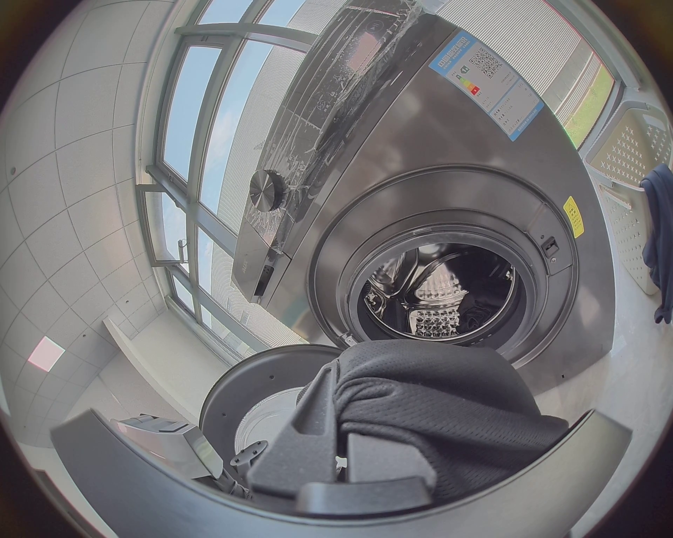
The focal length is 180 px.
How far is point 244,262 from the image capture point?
347 millimetres

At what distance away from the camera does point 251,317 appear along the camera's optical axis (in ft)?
6.906

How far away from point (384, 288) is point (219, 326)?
3.121 m

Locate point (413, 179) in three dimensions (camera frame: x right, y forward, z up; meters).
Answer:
(0.082, 0.176, 0.096)

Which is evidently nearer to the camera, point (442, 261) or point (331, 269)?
point (331, 269)

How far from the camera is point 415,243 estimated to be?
8.30 inches

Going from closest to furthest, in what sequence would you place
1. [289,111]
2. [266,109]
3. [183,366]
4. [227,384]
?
[289,111], [227,384], [266,109], [183,366]

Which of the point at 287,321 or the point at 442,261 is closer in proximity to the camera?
the point at 287,321

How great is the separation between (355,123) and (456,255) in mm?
471

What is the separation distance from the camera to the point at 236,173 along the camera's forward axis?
115.6cm

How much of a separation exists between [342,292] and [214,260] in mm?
2003

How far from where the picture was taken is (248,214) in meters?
0.282

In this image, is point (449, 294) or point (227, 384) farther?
point (449, 294)

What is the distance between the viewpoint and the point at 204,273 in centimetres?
204.4

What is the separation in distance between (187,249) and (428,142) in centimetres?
257.3

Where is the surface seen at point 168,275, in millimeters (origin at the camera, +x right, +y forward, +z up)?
(-3017, 2541, -111)

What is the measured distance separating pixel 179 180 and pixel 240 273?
6.109 ft

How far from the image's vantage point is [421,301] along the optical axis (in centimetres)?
59.4

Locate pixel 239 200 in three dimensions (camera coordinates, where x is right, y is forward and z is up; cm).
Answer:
(-76.4, 128.0, 54.2)

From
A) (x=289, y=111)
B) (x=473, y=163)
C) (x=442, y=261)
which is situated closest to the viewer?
(x=473, y=163)

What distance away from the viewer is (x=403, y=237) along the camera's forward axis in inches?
8.41

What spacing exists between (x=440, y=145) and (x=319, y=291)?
280 millimetres

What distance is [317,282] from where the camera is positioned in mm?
317
